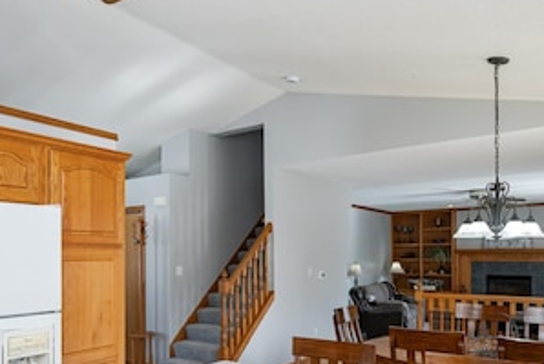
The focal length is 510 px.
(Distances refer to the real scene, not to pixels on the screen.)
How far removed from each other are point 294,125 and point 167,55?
1993 millimetres

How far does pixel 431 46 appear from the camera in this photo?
3047 millimetres

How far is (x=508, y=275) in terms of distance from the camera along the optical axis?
10940mm

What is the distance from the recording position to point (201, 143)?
21.7 ft

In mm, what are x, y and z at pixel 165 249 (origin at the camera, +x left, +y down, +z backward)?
(1315, 828, -5967)

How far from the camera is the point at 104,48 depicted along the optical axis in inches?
160

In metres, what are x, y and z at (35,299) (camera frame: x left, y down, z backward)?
(1.29, 0.63, -2.54)

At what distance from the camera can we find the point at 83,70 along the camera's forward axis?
421 cm

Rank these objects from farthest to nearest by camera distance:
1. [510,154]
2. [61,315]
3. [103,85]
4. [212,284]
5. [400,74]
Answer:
[212,284]
[510,154]
[103,85]
[400,74]
[61,315]

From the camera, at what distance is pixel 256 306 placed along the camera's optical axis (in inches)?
225

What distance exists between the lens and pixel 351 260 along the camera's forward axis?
10388 mm

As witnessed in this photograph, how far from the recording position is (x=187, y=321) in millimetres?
6071

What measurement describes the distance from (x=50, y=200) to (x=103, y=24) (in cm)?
155

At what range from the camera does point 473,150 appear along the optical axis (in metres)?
5.41

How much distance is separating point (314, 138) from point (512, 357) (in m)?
3.50

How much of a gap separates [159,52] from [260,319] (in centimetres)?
301

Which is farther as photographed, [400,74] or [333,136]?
[333,136]

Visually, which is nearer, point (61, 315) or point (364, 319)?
point (61, 315)

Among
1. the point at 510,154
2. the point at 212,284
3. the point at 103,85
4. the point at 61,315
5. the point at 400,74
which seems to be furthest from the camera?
the point at 212,284

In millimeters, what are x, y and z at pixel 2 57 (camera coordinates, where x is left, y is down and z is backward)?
(1987, -904, -3618)

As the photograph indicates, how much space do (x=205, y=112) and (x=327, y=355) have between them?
418cm

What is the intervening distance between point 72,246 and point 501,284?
10234 mm
